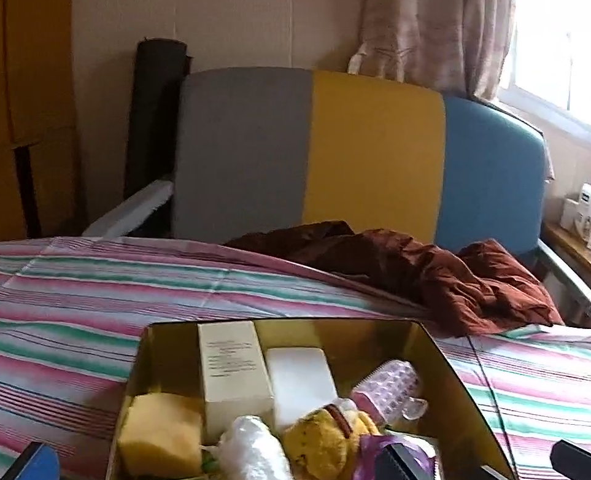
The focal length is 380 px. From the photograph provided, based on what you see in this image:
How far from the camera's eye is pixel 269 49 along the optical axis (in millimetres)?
1186

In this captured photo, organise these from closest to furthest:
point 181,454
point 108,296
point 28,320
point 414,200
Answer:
point 181,454 < point 28,320 < point 108,296 < point 414,200

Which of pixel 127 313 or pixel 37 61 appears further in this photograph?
pixel 37 61

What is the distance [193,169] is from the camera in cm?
105.1

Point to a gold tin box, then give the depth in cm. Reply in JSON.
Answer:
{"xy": [455, 398], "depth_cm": 29.3}

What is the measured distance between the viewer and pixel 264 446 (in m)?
0.203

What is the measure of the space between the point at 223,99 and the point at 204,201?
31.1 centimetres

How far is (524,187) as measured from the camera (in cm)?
100.9

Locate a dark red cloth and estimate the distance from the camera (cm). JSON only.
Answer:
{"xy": [432, 273], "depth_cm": 48.4}

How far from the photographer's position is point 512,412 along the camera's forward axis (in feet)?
1.118

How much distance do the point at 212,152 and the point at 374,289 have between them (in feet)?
2.286

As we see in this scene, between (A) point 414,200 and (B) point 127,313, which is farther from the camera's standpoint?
(A) point 414,200

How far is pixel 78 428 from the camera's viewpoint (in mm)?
250

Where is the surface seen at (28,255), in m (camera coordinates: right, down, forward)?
(-0.463, 0.003, 0.546)

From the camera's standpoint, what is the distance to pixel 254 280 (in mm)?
520

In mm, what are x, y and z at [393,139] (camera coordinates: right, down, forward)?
(278, -288, 1007)

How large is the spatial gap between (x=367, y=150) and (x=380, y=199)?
14.0 cm

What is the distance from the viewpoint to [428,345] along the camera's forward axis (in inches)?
13.67

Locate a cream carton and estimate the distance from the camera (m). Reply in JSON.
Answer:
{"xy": [234, 377], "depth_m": 0.266}

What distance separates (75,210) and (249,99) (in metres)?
0.814
